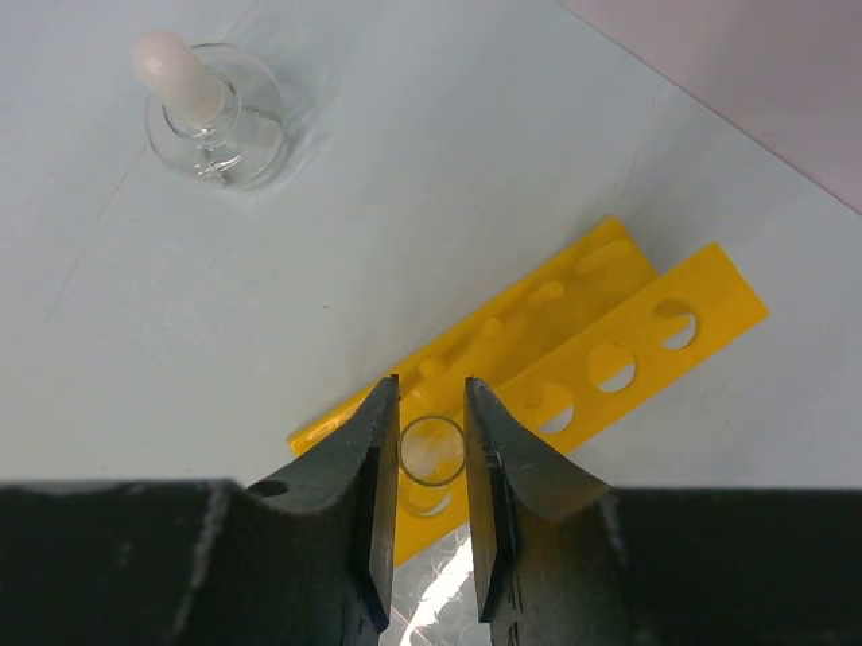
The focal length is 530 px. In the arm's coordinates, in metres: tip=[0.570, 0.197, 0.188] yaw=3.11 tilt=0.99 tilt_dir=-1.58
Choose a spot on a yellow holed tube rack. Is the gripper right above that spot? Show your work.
Yellow holed tube rack: at (590, 333)
Going straight down, the gripper lands at: (446, 382)
Gap right in the image ≈ 0.063 m
Gap up in the image ≈ 0.021 m
Image right, in the arm's axes = (cos(yaw), sin(yaw)) = (cos(3.11), sin(3.11)) = (-1.000, 0.032)
Image up, in the arm's axes = (-sin(yaw), cos(yaw)) = (-0.032, -1.000)
Move = gap right × image right + gap up × image up = 0.063 × (-1.000, 0.032) + 0.021 × (-0.032, -1.000) = (-0.064, -0.019) m
New position = tip + move = (0.570, 0.197) + (-0.064, -0.019) = (0.506, 0.178) m
Length of the move = √((-0.064)² + (-0.019)²) = 0.067 m
Lined up (within 0.02 m)? 0.067 ≥ 0.02, so no
